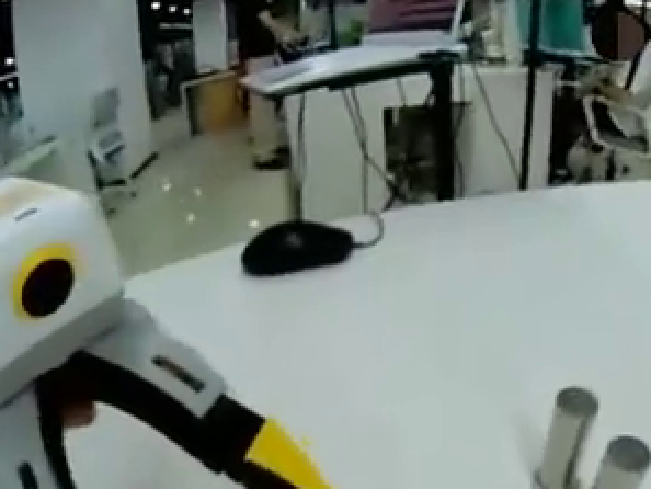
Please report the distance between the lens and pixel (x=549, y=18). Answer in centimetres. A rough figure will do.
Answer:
151 centimetres.
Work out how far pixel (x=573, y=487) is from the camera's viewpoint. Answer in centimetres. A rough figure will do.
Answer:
18 centimetres.
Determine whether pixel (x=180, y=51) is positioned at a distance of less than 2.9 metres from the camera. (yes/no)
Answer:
No.
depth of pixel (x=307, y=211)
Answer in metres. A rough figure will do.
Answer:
2.20 metres.
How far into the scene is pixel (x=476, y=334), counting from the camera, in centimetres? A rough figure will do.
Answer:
31 centimetres.
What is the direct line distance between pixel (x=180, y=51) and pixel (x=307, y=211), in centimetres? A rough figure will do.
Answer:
389 centimetres.
